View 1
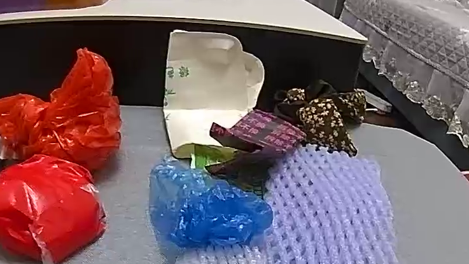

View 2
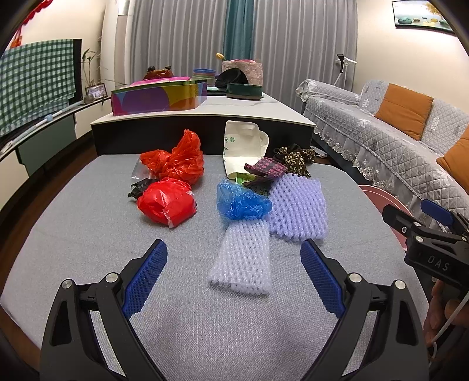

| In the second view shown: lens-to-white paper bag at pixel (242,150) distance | 38.5 centimeters. |
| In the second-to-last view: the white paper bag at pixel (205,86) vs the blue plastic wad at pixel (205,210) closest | The blue plastic wad. |
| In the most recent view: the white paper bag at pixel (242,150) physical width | 9.2 centimeters. |
